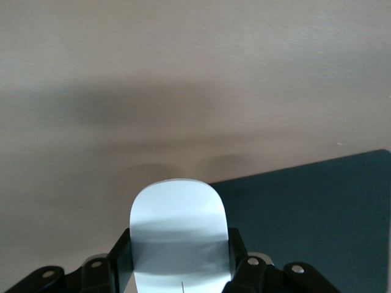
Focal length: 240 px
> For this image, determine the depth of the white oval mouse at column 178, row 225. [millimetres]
Roughly 141 mm from the viewpoint.
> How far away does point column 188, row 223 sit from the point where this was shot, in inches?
5.6 in or so.
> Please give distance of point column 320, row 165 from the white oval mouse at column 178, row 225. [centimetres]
Close to 13.1 cm.
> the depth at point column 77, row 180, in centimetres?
Roughly 19.4 cm from the viewpoint.
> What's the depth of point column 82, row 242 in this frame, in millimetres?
Maybe 212 mm.
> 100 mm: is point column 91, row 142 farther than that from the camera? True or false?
True
